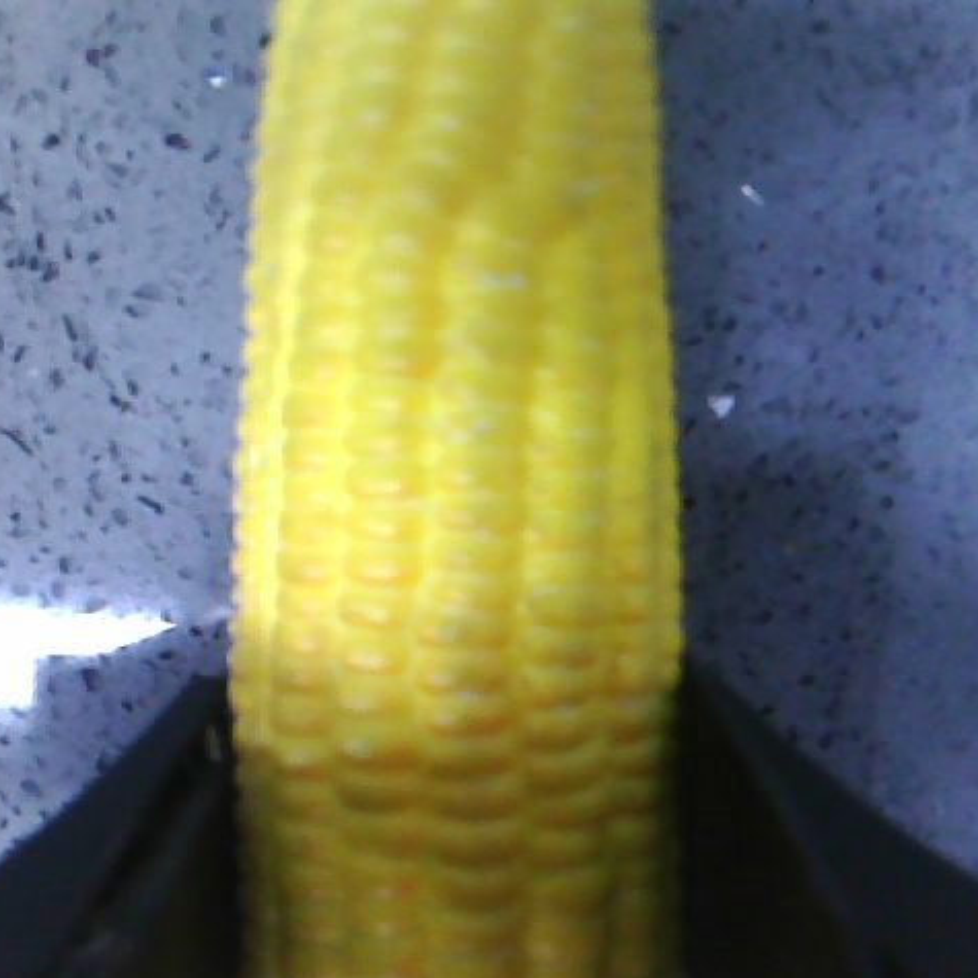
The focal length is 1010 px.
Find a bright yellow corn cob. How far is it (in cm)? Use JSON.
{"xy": [460, 571], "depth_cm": 9.0}
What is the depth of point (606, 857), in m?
0.093
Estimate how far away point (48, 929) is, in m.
0.068
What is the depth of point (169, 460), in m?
0.139
